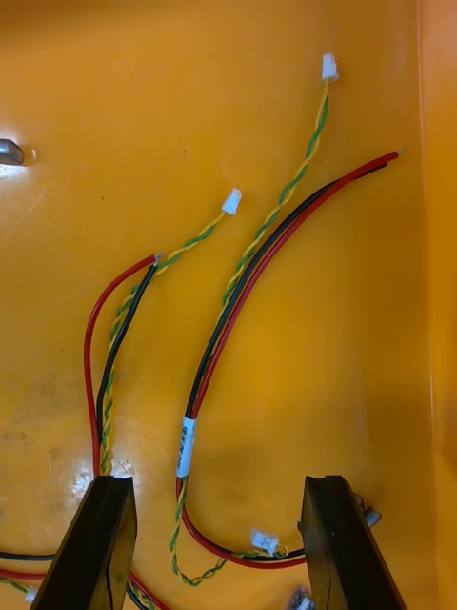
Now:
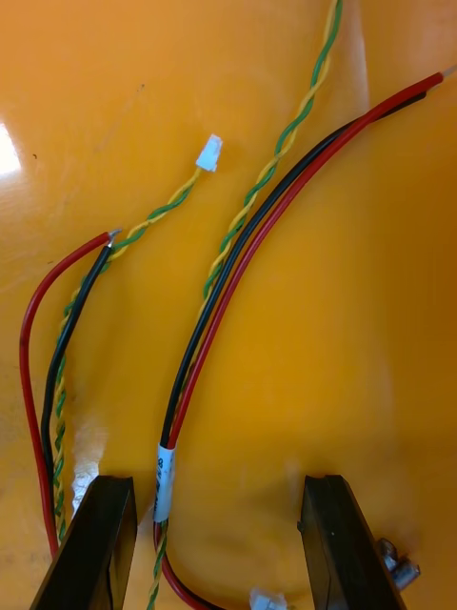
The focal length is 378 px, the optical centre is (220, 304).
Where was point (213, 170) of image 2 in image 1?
[234, 213]
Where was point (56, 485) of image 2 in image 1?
[103, 446]
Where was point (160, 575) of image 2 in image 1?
[180, 519]
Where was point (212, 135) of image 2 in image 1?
[234, 189]
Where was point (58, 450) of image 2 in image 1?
[106, 419]
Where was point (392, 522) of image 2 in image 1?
[361, 481]
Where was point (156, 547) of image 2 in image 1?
[178, 497]
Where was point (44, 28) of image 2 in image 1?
[116, 111]
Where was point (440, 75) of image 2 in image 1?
[396, 153]
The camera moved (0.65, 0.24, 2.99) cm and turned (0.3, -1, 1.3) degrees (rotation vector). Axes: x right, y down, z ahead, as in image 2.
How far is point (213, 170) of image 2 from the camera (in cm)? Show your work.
Same point in image 1: (234, 213)
Lens distortion: small
Corrected for the turn = (234, 213) rotated by (-0.3, 1, -1.3) degrees = (239, 215)
Parallax in y = 215 - 170 = 45 px
Pixels from centre = 215 - 304 = -89 px
Depth = (focal length × move down - pixels from centre × move ahead) / parallax = (378 × 0.24 - (-89) × 2.99) / 45 = (90.72 - (-266.11)) / 45 = 356.83 / 45 = 7.9 cm
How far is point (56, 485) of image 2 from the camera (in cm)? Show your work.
Same point in image 1: (103, 446)
Lens distortion: small
Corrected for the turn = (103, 446) rotated by (-0.3, 1, -1.3) degrees = (113, 450)
Parallax in x = 113 - 56 = 57 px
Pixels from centre = 113 - 220 = -107 px
Depth = (focal length × move right - pixels from centre × move ahead) / parallax = (378 × 0.65 - (-107) × 2.99) / 57 = (245.7 - (-319.93)) / 57 = 565.63 / 57 = 9.9 cm
